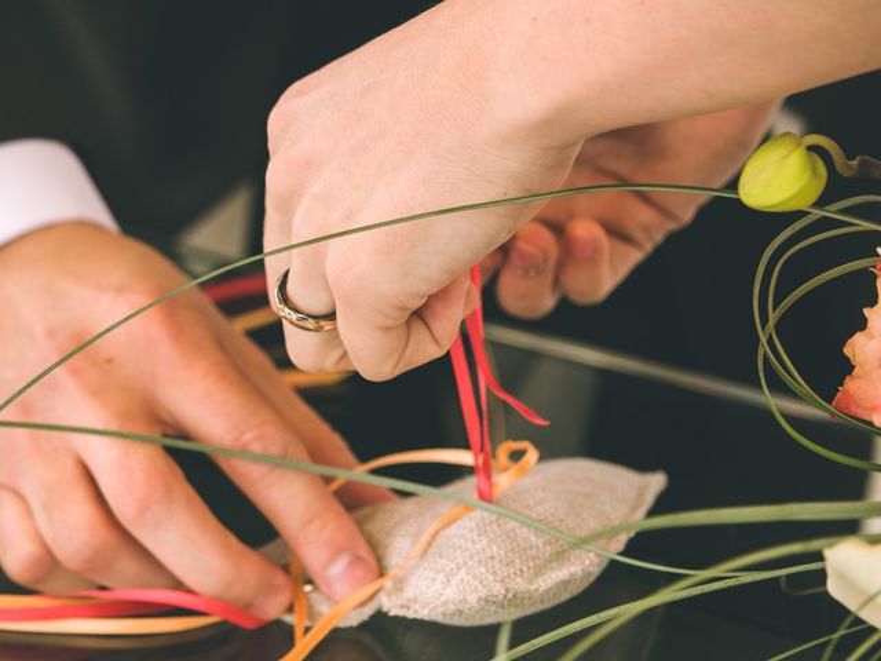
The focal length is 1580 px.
[request] Guess how far the wedding ring is from the lens.
A) 0.48 metres
B) 0.23 metres
C) 2.06 metres
D) 1.00 metres
[reply] A
[request] Please tell me the depth of the spot at pixel (607, 149) as seen from the camera.
A) 1.12 metres
B) 0.65 metres
[reply] B
[request] What's the depth of the burlap pouch in this frame?
A) 0.91 metres
B) 0.47 metres
[reply] B
[request] quick q: the spot at pixel (106, 270) farther from cam than the spot at pixel (639, 243)?
A) Yes
B) No
[reply] B
[request] How far is the wedding ring seen at (298, 314) from the burlap pouch seen at (500, 544)?
A) 0.15 metres
B) 0.09 metres
[reply] B
